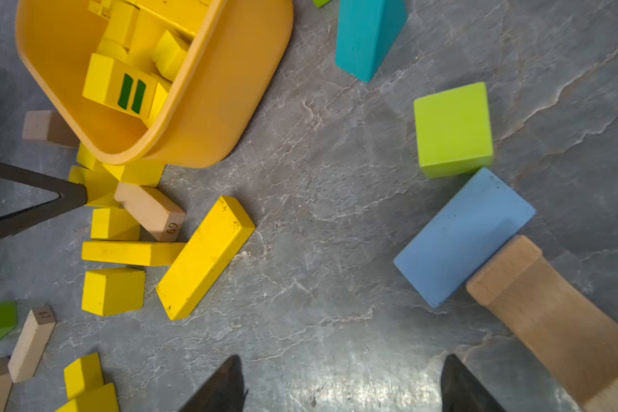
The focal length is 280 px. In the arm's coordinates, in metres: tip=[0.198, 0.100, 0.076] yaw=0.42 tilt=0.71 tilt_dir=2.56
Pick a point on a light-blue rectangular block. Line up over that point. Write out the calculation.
Light-blue rectangular block: pixel (486, 213)
Where the gripper would land: (390, 327)
Error right in the image ≈ 0.049 m
Error up in the image ≈ 0.055 m
Image right, in the arm's axes = (cos(yaw), sin(yaw)) = (cos(0.42), sin(0.42)) = (0.913, 0.408)
Image up, in the arm's axes = (-sin(yaw), cos(yaw)) = (-0.408, 0.913)
Move = error right * image right + error up * image up = 0.049 * (0.913, 0.408) + 0.055 * (-0.408, 0.913) = (0.022, 0.070) m
Goal = tip + move = (0.198, 0.100) + (0.022, 0.070) = (0.220, 0.170) m
Distance to move = sqrt(0.022^2 + 0.070^2) = 0.073 m
Lined up before moving (within 0.02 m)? 0.073 >= 0.02, so no
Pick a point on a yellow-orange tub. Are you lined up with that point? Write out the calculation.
Yellow-orange tub: pixel (240, 43)
Where the gripper would land: (390, 327)
Error right in the image ≈ -0.073 m
Error up in the image ≈ 0.146 m
Image right, in the arm's axes = (cos(yaw), sin(yaw)) = (cos(0.42), sin(0.42)) = (0.913, 0.408)
Image up, in the arm's axes = (-sin(yaw), cos(yaw)) = (-0.408, 0.913)
Move = error right * image right + error up * image up = -0.073 * (0.913, 0.408) + 0.146 * (-0.408, 0.913) = (-0.126, 0.104) m
Goal = tip + move = (0.198, 0.100) + (-0.126, 0.104) = (0.072, 0.204) m
Distance to move = sqrt((-0.126)^2 + 0.104^2) = 0.163 m
Lined up (within 0.02 m)? 0.163 >= 0.02, so no
